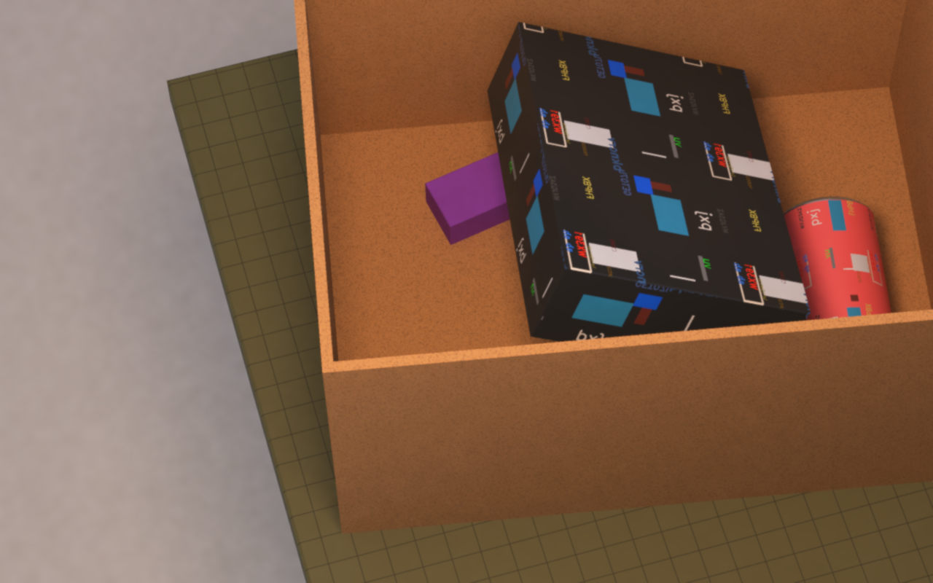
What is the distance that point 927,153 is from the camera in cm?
190.8

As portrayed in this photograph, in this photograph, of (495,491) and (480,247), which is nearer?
(495,491)

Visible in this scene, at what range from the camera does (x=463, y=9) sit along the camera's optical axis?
1897 millimetres

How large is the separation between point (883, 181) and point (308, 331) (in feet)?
1.300

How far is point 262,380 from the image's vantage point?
1.926m

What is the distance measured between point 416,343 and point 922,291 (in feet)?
1.090

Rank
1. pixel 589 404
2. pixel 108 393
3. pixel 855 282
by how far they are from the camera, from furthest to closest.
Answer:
pixel 108 393 > pixel 855 282 > pixel 589 404

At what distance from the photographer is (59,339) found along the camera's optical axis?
284.3cm

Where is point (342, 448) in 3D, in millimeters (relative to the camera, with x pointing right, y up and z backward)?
(-74, -93, -1767)

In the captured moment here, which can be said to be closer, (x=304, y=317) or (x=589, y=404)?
(x=589, y=404)

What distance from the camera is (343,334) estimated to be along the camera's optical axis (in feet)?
6.358

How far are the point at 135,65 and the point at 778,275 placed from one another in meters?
1.327

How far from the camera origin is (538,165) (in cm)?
180.4

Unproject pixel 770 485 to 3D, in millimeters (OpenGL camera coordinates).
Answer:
(191, -122, -1869)

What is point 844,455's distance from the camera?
184.0 cm

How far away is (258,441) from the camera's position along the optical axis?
2.787m

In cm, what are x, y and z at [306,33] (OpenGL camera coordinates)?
(-9.6, 15.5, -179.2)

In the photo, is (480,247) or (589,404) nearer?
(589,404)

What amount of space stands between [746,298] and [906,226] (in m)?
0.247

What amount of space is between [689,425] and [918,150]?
28.2cm

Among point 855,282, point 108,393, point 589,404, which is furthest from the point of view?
point 108,393

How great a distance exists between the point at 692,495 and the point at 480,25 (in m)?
0.329

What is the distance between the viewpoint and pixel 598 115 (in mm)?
1846
